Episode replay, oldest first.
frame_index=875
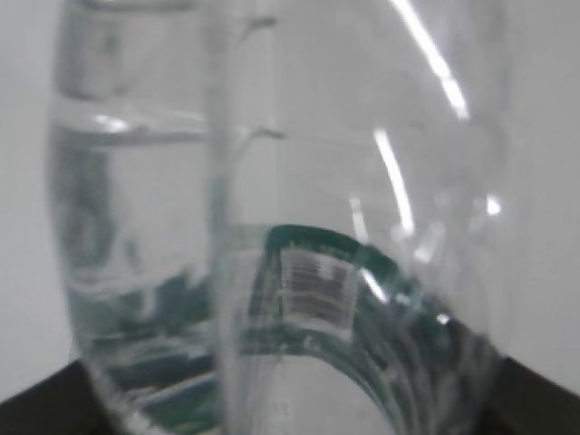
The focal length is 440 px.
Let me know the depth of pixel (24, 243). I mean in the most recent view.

37.4 cm

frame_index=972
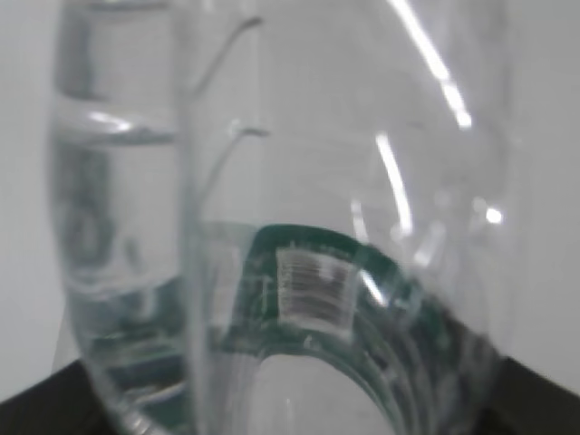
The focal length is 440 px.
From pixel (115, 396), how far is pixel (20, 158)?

37.3 cm

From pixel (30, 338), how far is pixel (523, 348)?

40.8 cm

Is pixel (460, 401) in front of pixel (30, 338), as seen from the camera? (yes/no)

yes

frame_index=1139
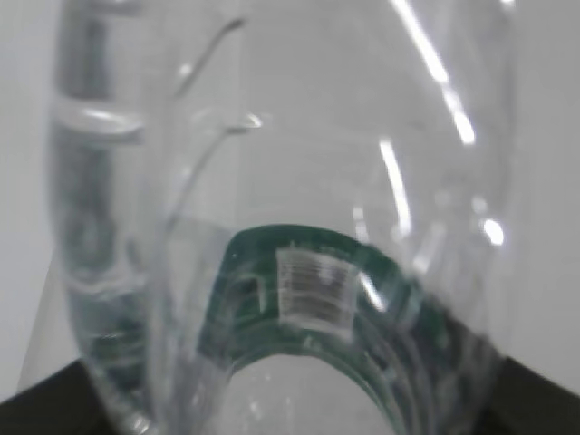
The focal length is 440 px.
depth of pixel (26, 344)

43.4 cm

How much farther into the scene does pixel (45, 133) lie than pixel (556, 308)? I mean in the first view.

7.0 cm

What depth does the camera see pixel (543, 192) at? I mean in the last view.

34.1 cm

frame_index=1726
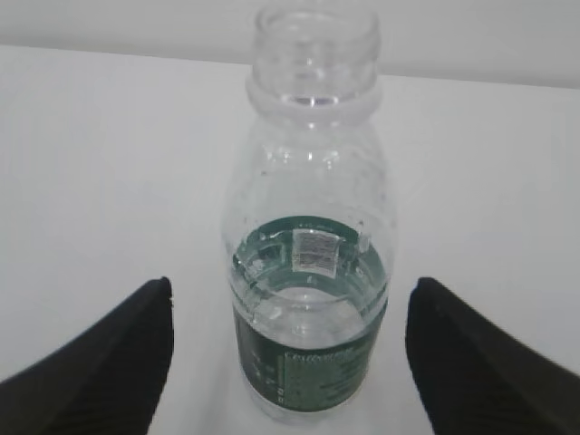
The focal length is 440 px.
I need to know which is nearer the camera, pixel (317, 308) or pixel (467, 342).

pixel (467, 342)

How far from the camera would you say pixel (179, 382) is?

21.8 cm

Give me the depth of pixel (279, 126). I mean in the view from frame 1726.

36.0 cm

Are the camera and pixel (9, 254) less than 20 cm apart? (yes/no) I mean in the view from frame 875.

no

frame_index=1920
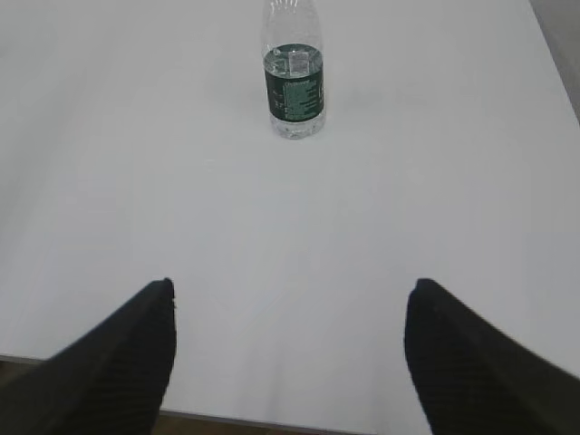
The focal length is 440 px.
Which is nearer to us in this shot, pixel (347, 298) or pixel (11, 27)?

pixel (347, 298)

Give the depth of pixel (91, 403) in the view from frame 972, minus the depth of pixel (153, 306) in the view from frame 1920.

-3.5 cm

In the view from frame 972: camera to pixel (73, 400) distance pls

6.7 cm

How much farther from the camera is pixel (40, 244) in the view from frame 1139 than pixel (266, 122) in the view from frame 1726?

8.7 cm

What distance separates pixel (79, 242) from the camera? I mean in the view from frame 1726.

27.7 cm

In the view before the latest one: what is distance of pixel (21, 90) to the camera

39.4 cm

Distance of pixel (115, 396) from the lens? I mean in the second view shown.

7.0 cm

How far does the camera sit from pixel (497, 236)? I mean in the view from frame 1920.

38.9 cm

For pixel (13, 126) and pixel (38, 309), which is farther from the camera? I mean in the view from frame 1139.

pixel (38, 309)

